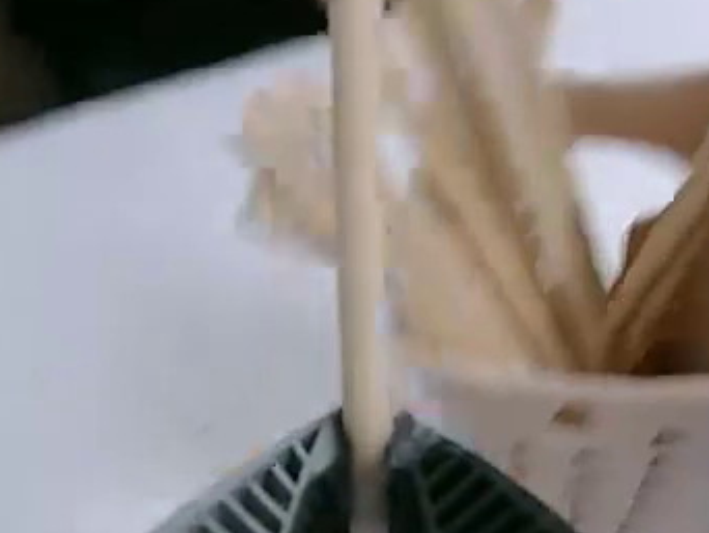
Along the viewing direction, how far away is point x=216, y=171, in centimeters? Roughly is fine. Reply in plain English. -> The distance from the camera to point x=216, y=171 is 41 cm.
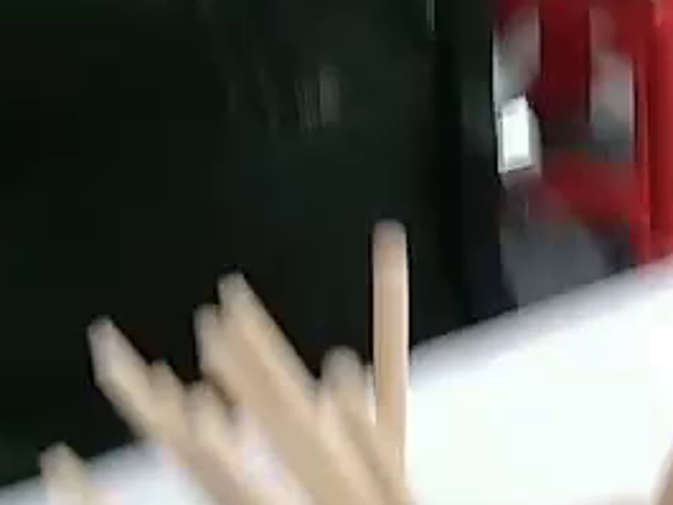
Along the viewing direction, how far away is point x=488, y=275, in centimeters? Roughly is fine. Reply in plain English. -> The distance from the camera to point x=488, y=275 is 78 cm.
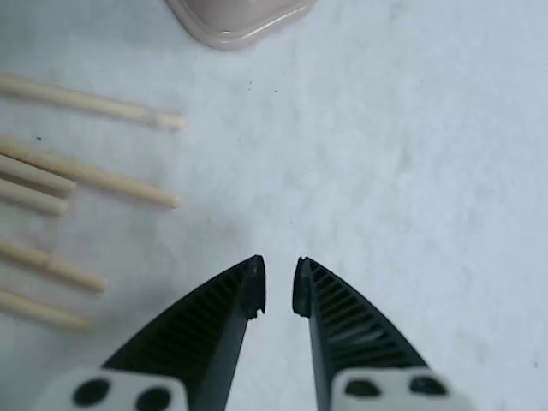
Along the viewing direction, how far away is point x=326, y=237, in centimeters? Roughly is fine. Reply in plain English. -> The distance from the camera to point x=326, y=237 is 20 cm.
